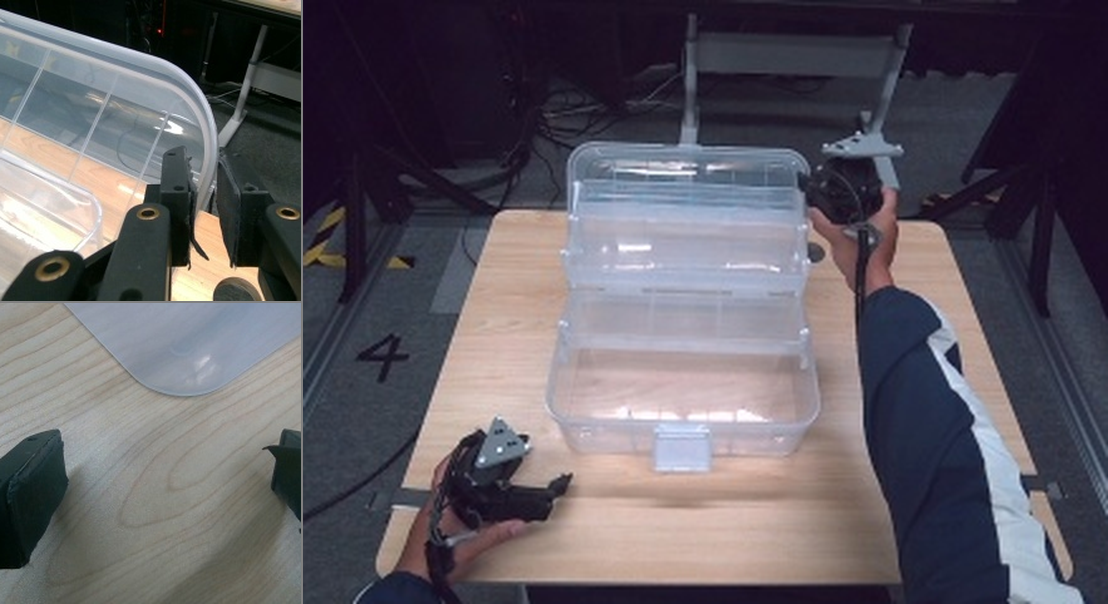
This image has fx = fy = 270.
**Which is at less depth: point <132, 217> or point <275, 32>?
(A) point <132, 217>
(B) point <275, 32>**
A

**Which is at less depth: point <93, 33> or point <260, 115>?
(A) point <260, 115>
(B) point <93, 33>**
B

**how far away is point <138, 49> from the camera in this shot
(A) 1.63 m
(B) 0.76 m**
A

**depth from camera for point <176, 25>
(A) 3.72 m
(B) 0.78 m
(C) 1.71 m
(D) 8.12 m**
C

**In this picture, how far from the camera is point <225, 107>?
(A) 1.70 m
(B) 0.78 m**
A

